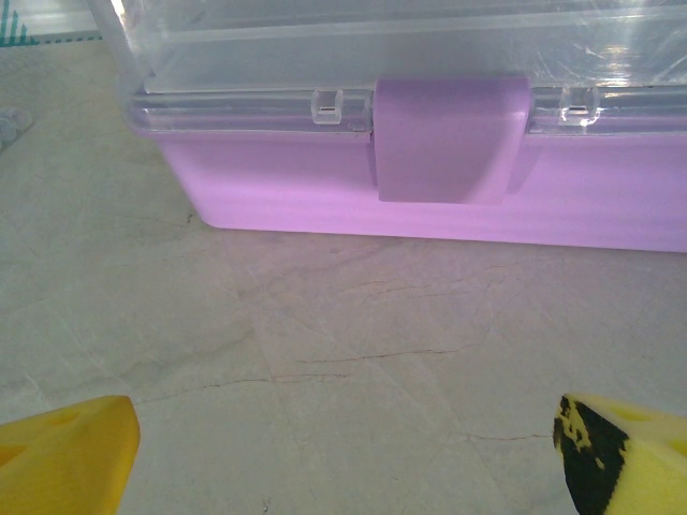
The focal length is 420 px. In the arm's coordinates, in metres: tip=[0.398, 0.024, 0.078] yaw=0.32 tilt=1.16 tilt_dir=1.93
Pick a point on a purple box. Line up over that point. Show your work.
Purple box: pixel (322, 194)
Spot straight below the gripper: (362, 484)
Gap right in the picture ≈ -0.012 m
Gap up in the picture ≈ 0.110 m
Picture right, in the arm's axes = (cos(yaw), sin(yaw)) = (cos(0.32), sin(0.32)) = (0.949, 0.315)
Picture up, in the arm's axes = (-sin(yaw), cos(yaw)) = (-0.315, 0.949)
Move = gap right * picture right + gap up * picture up = -0.012 * (0.949, 0.315) + 0.110 * (-0.315, 0.949) = (-0.046, 0.101) m
Target = tip + move = (0.398, 0.024) + (-0.046, 0.101) = (0.352, 0.125) m
Distance to move = sqrt((-0.046)^2 + 0.101^2) = 0.111 m
Lined up before the move (within 0.02 m)? 0.111 >= 0.02, so no
